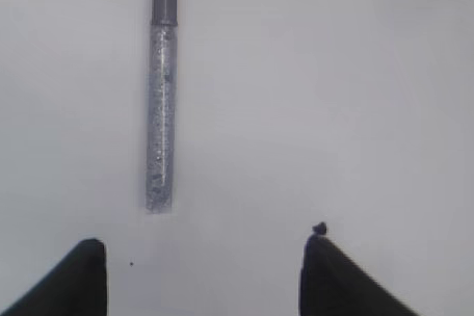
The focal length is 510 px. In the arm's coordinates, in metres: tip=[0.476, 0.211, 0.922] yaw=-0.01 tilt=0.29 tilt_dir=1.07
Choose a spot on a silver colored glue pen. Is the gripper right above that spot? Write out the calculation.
Silver colored glue pen: at (163, 24)
Spot straight below the gripper: (161, 177)
Error right in the picture ~ 0.001 m
Error up in the picture ~ 0.078 m
Picture right, in the arm's axes = (cos(yaw), sin(yaw)) = (cos(-0.01), sin(-0.01)) = (1.000, -0.010)
Picture up, in the arm's axes = (-sin(yaw), cos(yaw)) = (0.010, 1.000)
Move = error right * picture right + error up * picture up = 0.001 * (1.000, -0.010) + 0.078 * (0.010, 1.000) = (0.002, 0.078) m
Target = tip + move = (0.476, 0.211) + (0.002, 0.078) = (0.478, 0.289) m
Length of the move = sqrt(0.002**2 + 0.078**2) = 0.078 m
Lined up (within 0.02 m)? 0.078 >= 0.02, so no
